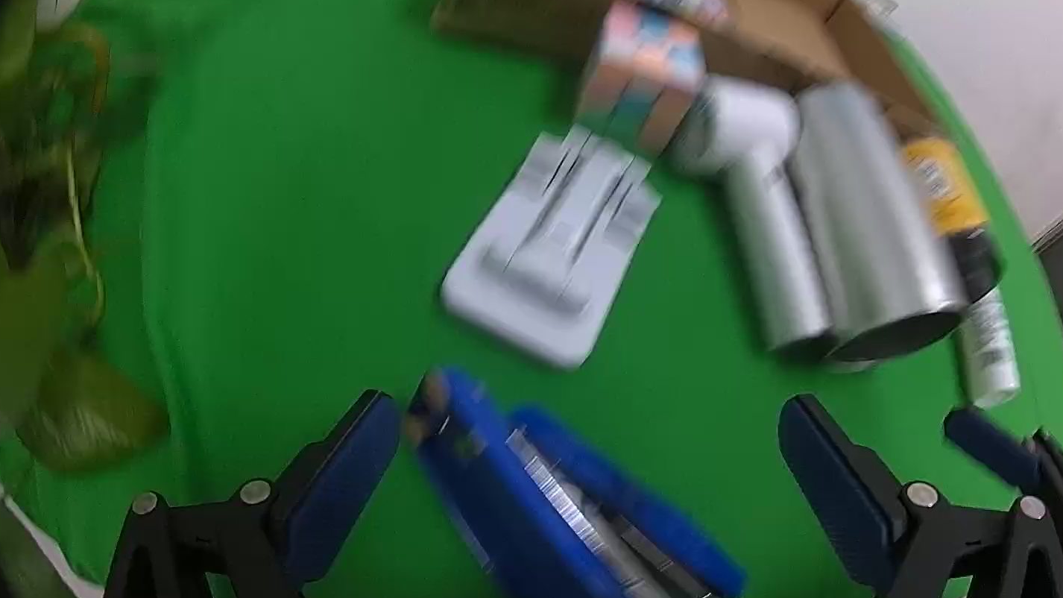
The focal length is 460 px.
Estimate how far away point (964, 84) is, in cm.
99.6
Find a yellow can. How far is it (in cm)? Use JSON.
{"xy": [947, 197], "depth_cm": 24.2}
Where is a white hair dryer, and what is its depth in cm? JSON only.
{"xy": [756, 184], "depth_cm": 23.4}
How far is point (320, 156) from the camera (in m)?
0.20
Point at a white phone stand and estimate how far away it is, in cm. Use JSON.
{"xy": [556, 248], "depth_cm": 19.1}
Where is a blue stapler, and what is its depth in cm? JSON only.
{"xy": [562, 526], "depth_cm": 10.5}
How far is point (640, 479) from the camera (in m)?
0.17
